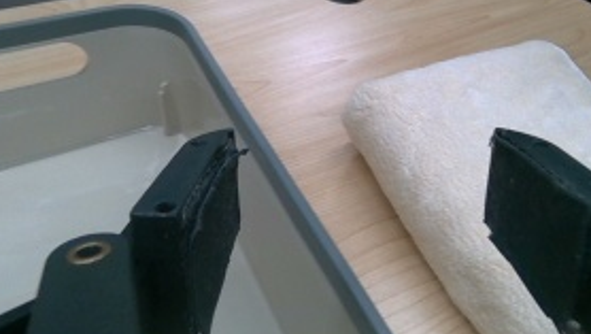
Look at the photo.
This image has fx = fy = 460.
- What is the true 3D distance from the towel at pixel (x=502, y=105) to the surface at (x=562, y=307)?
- about 22.3 cm
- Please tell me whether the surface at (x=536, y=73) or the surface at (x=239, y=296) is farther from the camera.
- the surface at (x=536, y=73)
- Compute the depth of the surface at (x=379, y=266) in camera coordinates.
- about 25.2 cm
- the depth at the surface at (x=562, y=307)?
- about 7.6 cm
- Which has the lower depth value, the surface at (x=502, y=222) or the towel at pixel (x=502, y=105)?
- the surface at (x=502, y=222)
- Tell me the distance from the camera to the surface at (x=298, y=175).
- about 29.3 cm
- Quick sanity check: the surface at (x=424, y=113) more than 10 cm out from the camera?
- yep
